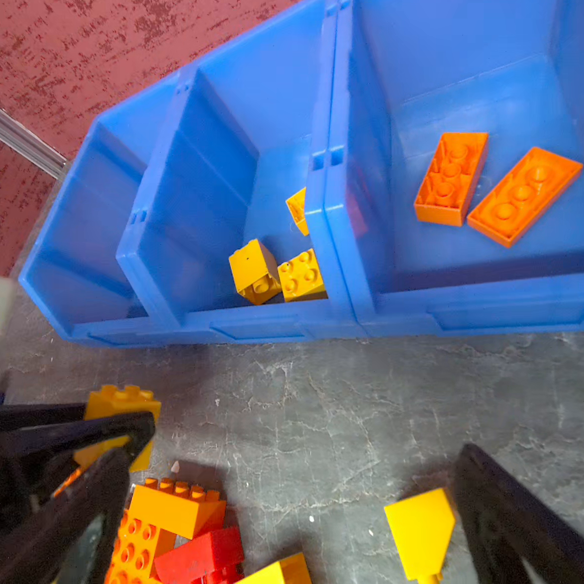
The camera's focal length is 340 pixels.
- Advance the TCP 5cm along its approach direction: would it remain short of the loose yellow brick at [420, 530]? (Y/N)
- N.
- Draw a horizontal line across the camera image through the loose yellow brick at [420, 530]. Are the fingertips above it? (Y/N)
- Y.
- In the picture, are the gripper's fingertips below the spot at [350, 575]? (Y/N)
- N.
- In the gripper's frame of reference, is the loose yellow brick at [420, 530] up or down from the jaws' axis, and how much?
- The gripper should go 8.9cm down.
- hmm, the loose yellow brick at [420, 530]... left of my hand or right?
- Looks like right.
